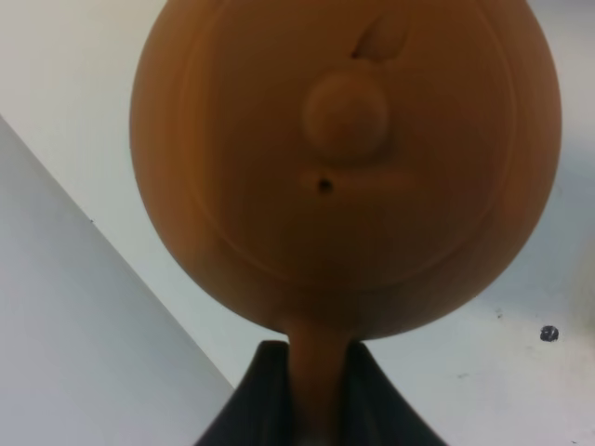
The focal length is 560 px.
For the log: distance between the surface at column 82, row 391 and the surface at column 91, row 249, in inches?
3.2 in
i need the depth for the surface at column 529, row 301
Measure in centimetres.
21.1 cm
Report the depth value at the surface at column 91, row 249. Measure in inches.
13.3 in
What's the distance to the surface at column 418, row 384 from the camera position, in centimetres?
27.2 cm
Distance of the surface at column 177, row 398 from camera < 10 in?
no
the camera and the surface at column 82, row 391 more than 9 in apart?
yes
